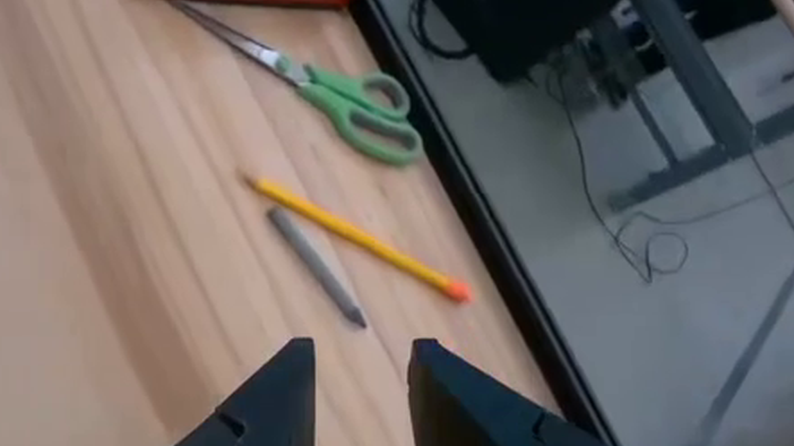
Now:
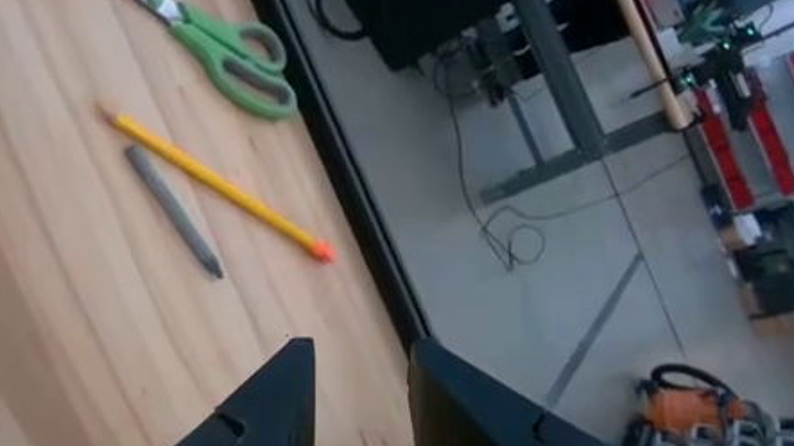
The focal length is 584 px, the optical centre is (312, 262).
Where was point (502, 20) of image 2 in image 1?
[618, 16]
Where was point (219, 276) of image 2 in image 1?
[362, 326]
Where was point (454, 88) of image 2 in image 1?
[570, 94]
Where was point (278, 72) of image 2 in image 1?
[402, 118]
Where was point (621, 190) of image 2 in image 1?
[777, 185]
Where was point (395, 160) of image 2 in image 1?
[511, 175]
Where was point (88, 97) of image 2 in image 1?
[232, 165]
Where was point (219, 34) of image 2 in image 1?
[344, 89]
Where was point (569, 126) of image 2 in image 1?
[706, 120]
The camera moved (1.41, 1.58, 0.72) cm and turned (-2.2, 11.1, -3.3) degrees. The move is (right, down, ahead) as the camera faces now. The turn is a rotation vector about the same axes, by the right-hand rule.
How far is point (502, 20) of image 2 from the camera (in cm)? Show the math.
Match in image 1: (618, 16)
Lens distortion: small
With the camera's turn undone = (618, 16) rotated by (2.2, -11.1, 3.3) degrees = (502, 24)
Shift in y = 24 - 20 = 4 px, too small to triangulate
Depth ~ 276.3 cm
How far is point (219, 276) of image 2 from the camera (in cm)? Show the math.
Match in image 1: (362, 326)
Lens distortion: small
With the camera's turn undone = (362, 326) rotated by (2.2, -11.1, 3.3) degrees = (245, 303)
Shift in y = 303 - 276 = 27 px
Pixels from centre = 303 - 262 = 41 px
Depth = (focal length * move down - pixels from centre * move ahead) / shift = (584 * 1.58 - 41 * 0.72) / 27 = (922.72 - 29.52) / 27 = 893.2 / 27 = 33.1 cm
